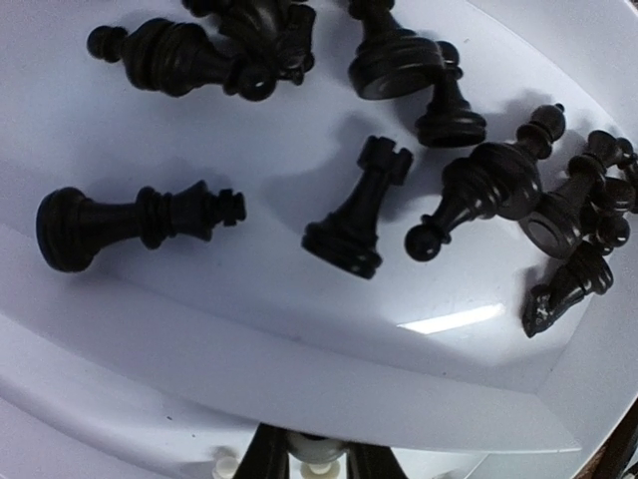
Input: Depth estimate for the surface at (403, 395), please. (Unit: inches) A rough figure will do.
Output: 3 in
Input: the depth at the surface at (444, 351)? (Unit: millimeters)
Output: 90 mm
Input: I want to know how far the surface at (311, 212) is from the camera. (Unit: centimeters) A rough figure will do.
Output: 8 cm
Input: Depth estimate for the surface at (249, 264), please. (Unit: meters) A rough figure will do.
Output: 0.08 m
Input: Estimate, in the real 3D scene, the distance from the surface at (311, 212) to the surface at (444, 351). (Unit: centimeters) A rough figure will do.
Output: 6 cm
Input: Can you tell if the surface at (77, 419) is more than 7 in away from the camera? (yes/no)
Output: no
